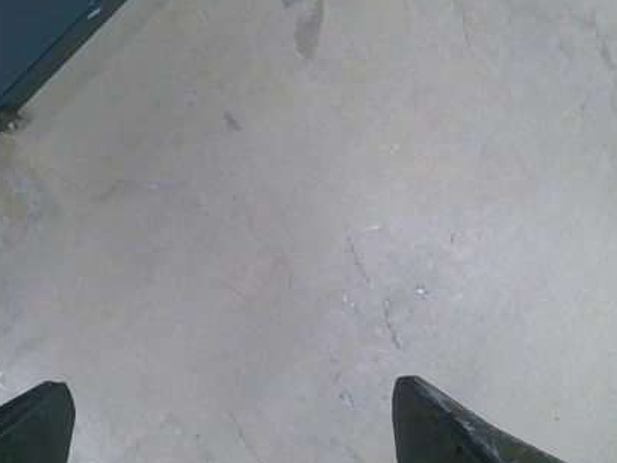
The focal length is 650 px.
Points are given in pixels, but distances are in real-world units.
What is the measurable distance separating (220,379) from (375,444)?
0.094 metres

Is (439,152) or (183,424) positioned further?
(439,152)

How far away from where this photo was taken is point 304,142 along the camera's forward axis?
0.347 metres

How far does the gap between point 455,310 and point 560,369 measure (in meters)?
0.078

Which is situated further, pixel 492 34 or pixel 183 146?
pixel 492 34

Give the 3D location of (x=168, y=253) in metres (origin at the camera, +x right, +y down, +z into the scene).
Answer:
(-0.070, 0.011, 0.320)

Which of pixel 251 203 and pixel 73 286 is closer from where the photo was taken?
pixel 73 286

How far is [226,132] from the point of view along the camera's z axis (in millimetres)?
334

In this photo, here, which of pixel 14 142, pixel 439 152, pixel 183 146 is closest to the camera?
pixel 14 142

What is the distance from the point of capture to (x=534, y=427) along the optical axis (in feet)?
1.239

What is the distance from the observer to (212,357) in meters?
0.323

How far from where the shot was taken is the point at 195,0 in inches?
13.15

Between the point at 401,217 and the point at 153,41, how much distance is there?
0.518ft

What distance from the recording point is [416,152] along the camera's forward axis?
1.201 feet

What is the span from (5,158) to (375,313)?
0.202m

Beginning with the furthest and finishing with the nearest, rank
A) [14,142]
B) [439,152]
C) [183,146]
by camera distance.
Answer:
1. [439,152]
2. [183,146]
3. [14,142]

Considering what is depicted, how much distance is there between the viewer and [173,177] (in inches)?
12.75

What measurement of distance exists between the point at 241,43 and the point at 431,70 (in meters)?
0.108

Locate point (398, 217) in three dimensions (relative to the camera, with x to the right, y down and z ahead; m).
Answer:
(0.048, -0.007, 0.360)

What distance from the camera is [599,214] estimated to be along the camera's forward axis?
0.401 meters

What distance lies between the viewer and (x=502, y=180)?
382mm

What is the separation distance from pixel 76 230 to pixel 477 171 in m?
0.220

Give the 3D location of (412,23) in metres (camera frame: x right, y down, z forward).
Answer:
(0.056, -0.113, 0.371)
